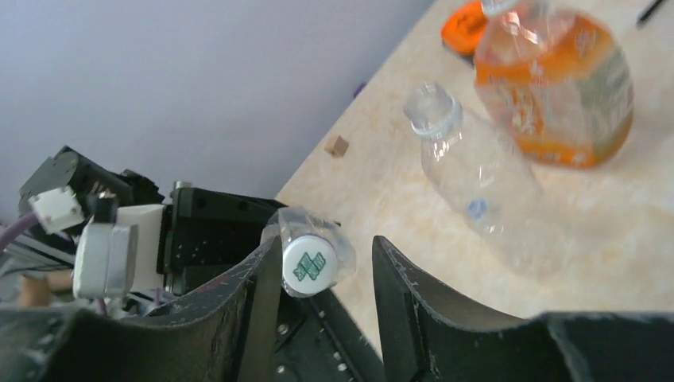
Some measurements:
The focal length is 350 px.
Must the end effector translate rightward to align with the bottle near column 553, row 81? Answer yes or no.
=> yes
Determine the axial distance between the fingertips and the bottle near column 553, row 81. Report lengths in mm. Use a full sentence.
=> Counting only the direction the gripper points, the bottle near column 553, row 81 is ahead of the jaw tips by 151 mm.
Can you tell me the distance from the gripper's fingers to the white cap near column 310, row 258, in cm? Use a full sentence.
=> From the fingertips, the distance to the white cap near column 310, row 258 comes to 3.4 cm.
